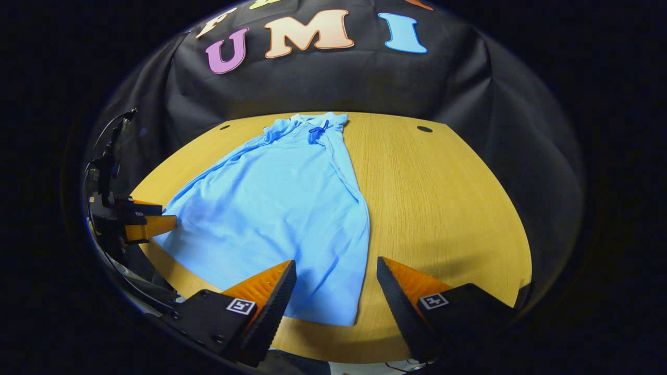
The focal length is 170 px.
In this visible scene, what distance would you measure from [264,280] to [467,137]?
93.8 cm

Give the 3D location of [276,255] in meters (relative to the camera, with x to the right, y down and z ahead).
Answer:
(-0.066, 0.084, 0.171)

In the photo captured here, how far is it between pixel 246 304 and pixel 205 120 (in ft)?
2.969

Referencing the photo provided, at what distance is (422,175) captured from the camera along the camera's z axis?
27.4 cm

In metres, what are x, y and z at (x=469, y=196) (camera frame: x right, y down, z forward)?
(0.244, 0.010, 0.226)

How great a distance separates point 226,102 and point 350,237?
2.718ft

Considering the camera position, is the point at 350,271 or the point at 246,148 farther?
the point at 246,148

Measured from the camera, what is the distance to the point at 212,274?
0.138m

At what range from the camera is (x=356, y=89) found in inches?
20.58

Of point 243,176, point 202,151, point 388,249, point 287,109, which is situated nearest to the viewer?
point 388,249

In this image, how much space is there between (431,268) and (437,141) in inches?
15.94

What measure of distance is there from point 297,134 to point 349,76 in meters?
0.359

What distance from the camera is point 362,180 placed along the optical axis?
0.267m

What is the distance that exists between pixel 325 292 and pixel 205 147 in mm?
606

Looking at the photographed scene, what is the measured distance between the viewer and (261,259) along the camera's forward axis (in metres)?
0.166

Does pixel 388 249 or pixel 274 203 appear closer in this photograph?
pixel 388 249

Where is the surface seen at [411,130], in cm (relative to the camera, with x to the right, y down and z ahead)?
(24.2, -21.4, 44.4)

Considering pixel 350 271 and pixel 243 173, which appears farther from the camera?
pixel 243 173

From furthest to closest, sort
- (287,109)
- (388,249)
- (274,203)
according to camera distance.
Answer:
(287,109) > (274,203) > (388,249)

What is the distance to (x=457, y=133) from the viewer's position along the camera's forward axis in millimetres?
582

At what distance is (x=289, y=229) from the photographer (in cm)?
20.1

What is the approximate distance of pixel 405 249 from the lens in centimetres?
17.0

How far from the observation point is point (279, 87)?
52.9cm
